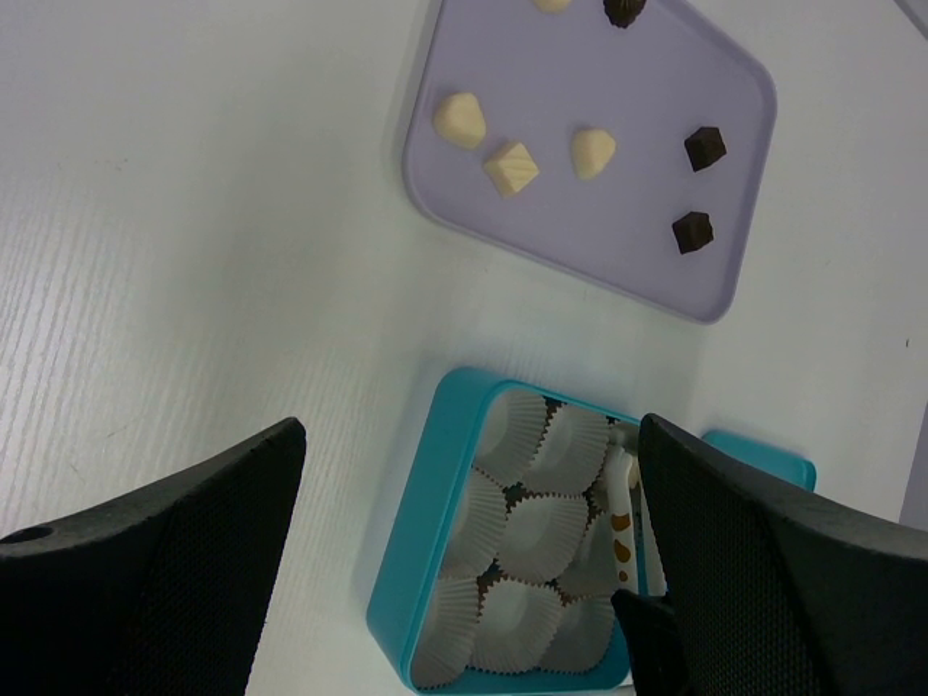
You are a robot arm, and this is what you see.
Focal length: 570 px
Looking down the gripper's axis, how far ahead of the tips is the lavender tray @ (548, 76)?
1) 122.3 centimeters
2) 60.2 centimeters
3) 29.6 centimeters
4) 248.7 centimeters

3) 29.6 centimeters

Looking down the gripper's axis, how far ahead of the tips is the chocolate @ (703, 145)?
1) 20.7 centimeters
2) 13.6 centimeters
3) 31.6 centimeters

3) 31.6 centimeters

Where does the lavender tray sit, left or right, with respect to the gripper?
1) left
2) right

2) right

Would the gripper have to move left or right to meet the chocolate @ (703, 145)?
1) left
2) right

2) right

